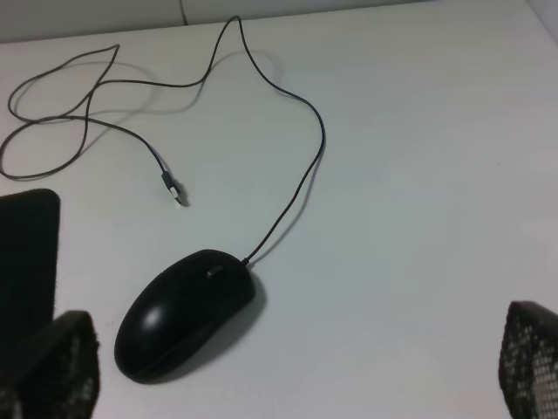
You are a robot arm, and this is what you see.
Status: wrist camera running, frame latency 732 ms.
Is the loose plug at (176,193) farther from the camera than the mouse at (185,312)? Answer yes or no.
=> Yes.
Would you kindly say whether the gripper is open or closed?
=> It is open
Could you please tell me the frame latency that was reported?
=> The reported frame latency is 732 ms.
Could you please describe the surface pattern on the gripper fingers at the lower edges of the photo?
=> Dark and speckled
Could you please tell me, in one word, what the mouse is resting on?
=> Table
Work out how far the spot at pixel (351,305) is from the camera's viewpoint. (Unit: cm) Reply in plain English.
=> Looks like 40.7 centimeters.
